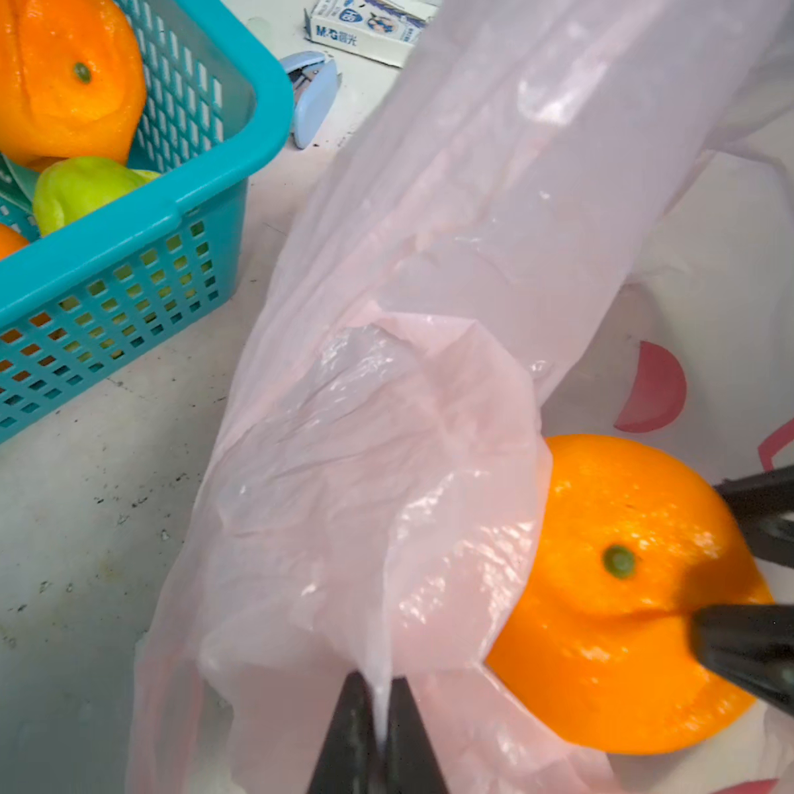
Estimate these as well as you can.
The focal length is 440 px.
[request] Is it wrong to say that the green fruit at [81, 183] sits right of the orange at [642, 547] from the camera's point of view?
[reply] yes
[request] Which side of the photo is the green fruit at [81, 183] not on, left or right?
[reply] right
[request] If I tell someone to run a cable straight from the camera to one object, which needs more cable, the green fruit at [81, 183] or the orange at [642, 547]?
[reply] the green fruit
[request] Suppose the image is a map with north at the top. Is the green fruit at [81, 183] north of the orange at [642, 547]?
[reply] yes
[request] Annotating this image, I draw a line starting at the orange at [642, 547] and ending at the gripper. Does it head right or left?
[reply] left
